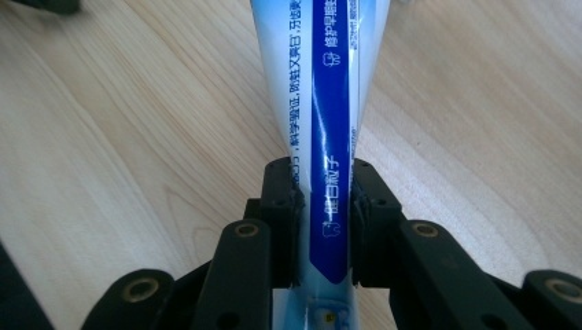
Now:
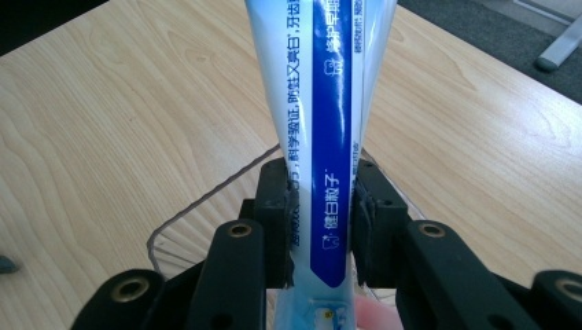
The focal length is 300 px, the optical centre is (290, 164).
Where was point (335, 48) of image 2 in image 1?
moved
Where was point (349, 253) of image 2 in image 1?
on the gripper
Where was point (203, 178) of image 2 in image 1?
out of view
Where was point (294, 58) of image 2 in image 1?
moved
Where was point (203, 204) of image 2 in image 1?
out of view
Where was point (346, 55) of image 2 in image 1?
moved
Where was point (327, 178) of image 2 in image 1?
moved
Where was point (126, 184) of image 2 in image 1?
out of view
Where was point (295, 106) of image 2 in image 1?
moved
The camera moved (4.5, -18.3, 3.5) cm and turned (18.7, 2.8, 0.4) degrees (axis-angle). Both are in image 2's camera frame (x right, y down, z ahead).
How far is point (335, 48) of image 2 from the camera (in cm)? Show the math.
In image 1: it moved, so can't triangulate
Depth by eye ≈ 8.3 cm
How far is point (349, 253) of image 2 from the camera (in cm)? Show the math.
In image 1: it moves with the camera, so can't triangulate
Depth by eye ≈ 8.9 cm
